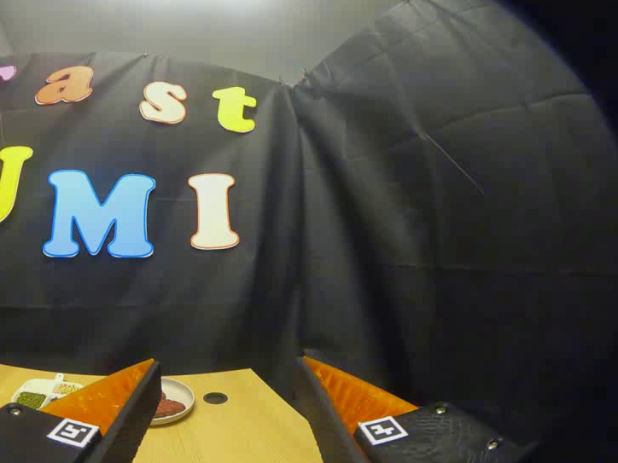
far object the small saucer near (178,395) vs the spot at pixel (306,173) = spot at pixel (306,173)
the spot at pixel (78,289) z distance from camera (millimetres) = 555
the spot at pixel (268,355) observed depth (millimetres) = 892
